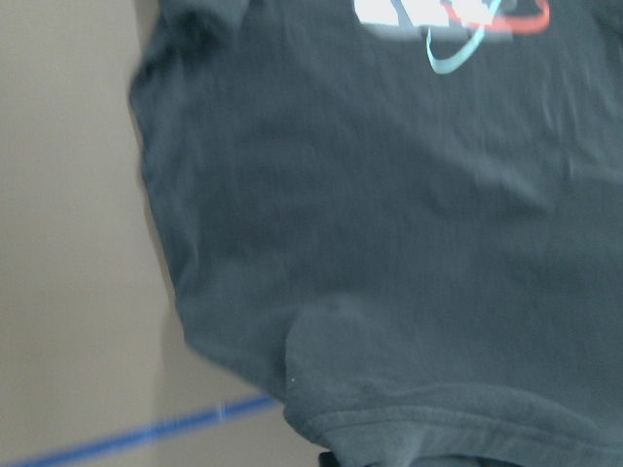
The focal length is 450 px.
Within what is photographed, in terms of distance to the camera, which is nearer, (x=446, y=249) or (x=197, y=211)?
(x=197, y=211)

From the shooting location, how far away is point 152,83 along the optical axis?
13.00 inches

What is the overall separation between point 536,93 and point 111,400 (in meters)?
0.45

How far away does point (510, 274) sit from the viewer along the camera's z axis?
15.45 inches

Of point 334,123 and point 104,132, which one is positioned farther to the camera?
point 334,123

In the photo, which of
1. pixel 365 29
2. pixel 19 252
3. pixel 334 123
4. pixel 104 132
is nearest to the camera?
pixel 19 252

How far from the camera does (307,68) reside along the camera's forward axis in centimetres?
35.5

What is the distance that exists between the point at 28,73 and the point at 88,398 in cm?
22.2

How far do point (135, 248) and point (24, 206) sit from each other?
74mm

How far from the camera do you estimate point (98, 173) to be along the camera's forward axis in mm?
312

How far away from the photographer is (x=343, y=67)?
14.39 inches

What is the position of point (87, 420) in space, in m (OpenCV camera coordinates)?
(-0.145, 0.119, 0.291)

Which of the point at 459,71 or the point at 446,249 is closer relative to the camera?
the point at 446,249

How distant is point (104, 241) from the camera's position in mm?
307

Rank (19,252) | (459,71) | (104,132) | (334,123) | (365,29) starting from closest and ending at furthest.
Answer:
1. (19,252)
2. (104,132)
3. (334,123)
4. (365,29)
5. (459,71)

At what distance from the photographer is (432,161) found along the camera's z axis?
1.243 feet

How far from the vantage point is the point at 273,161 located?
13.39 inches

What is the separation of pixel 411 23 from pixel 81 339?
361 mm

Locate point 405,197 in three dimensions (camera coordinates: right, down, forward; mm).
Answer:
(76, -31, 369)

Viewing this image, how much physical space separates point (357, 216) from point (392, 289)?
6.3cm

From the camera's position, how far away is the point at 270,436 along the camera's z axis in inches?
12.73

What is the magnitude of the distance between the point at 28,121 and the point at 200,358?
0.651 feet

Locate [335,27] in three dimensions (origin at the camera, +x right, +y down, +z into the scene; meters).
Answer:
(0.019, -0.171, 0.371)
